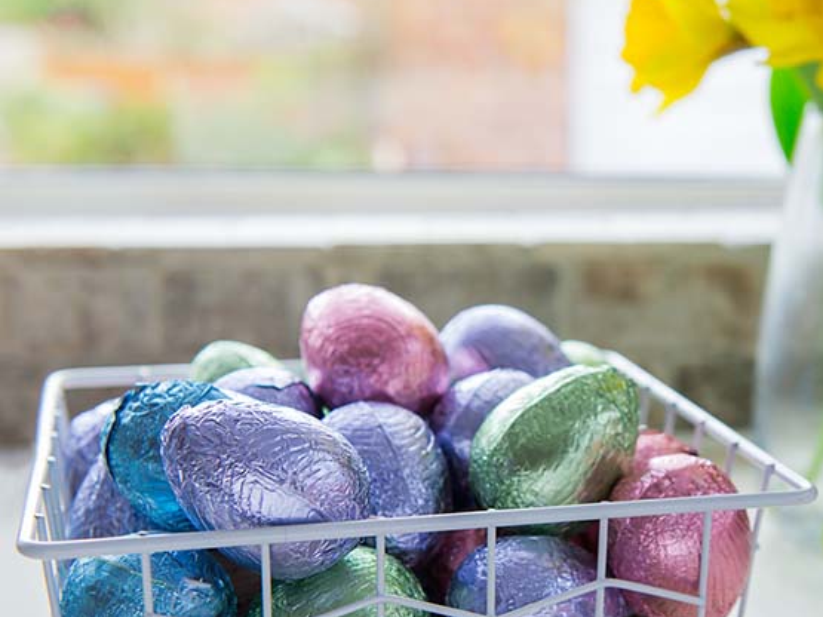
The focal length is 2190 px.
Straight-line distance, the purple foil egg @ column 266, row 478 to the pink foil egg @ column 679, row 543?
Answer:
102 millimetres
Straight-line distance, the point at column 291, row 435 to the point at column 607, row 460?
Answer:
83 millimetres
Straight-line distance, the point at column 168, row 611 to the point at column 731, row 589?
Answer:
136 millimetres
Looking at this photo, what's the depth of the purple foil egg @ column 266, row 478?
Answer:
483 millimetres
